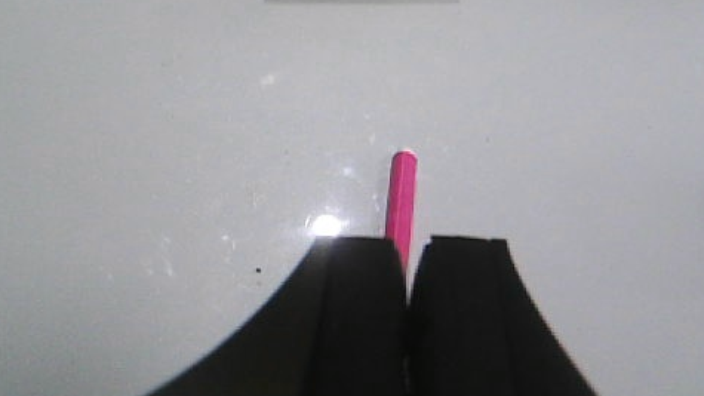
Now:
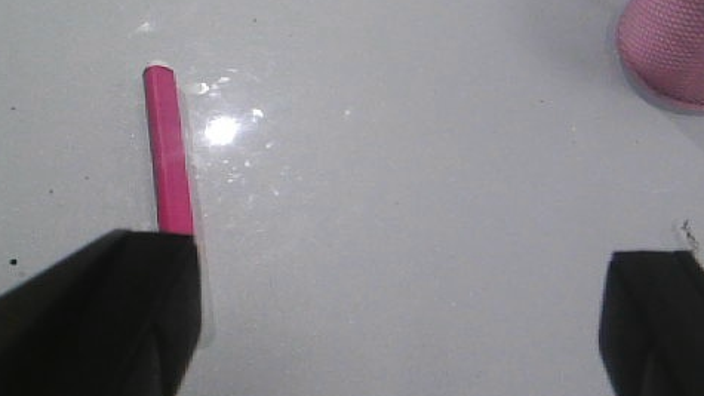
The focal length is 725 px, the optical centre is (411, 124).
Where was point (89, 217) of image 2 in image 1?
hidden
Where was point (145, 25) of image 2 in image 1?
[401, 119]
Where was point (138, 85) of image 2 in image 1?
[387, 162]
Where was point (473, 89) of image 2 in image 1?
[664, 253]
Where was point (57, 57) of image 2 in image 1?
[328, 123]
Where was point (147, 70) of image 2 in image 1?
[399, 153]
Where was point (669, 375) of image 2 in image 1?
on the gripper
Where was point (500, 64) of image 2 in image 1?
[692, 239]
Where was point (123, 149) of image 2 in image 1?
[362, 210]
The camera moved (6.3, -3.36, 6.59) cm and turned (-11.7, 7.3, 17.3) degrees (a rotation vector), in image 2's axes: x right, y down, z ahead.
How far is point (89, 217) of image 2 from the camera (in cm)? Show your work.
Match in image 1: hidden, so can't triangulate
Depth ≈ 34.7 cm
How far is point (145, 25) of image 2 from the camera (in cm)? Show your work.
Match in image 1: (401, 119)
Lens distortion: small
Corrected for the turn = (401, 119) rotated by (11.7, -7.3, -17.3) degrees = (284, -13)
Parallax in x = 284 - 145 = 139 px
Pixels from centre = 284 - 411 = -127 px
Depth = (focal length · move right - pixels from centre · move ahead) / parallax = (725 · 6.3 - (-127) · 6.59) / 139 = (4567.5 - (-836.93)) / 139 = 5404.43 / 139 = 38.9 cm
